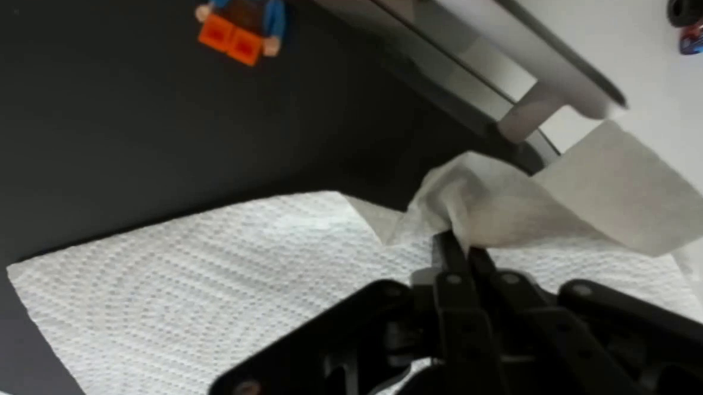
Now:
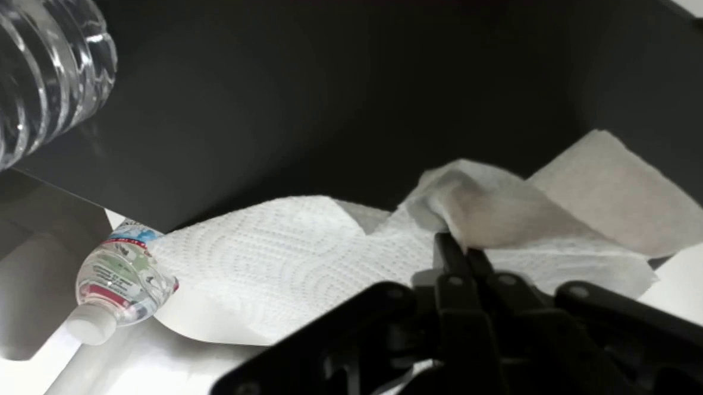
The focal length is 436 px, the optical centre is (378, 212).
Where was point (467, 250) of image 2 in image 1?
on the gripper
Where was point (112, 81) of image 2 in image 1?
out of view
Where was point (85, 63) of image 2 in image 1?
out of view
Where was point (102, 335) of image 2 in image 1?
out of view
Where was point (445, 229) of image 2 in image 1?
moved
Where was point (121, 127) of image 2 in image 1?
out of view
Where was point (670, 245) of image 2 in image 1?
moved
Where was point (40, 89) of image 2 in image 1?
out of view
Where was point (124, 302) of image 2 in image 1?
out of view
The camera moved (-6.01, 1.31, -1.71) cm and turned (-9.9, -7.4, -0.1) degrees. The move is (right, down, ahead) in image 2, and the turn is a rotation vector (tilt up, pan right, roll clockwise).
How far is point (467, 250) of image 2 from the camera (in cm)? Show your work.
In image 1: it moves with the camera, so can't triangulate
Depth ≈ 15.1 cm
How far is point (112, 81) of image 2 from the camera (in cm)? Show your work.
In image 1: out of view, so can't triangulate
Depth ≈ 17.2 cm
